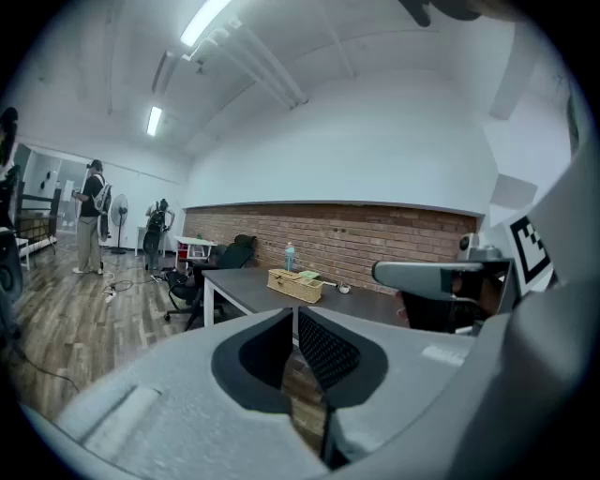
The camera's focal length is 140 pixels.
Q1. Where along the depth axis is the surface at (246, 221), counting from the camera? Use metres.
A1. Estimated at 1.91 meters.

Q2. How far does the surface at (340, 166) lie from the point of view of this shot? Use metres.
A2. That's 1.12 meters.

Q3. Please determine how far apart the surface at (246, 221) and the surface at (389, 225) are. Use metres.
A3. 1.72 meters or so.

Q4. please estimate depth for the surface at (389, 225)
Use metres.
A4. The surface at (389, 225) sits about 1.00 meters away.

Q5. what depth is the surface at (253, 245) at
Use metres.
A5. It's roughly 1.77 meters from the lens.

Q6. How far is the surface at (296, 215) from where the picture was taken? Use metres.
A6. Around 1.47 meters.

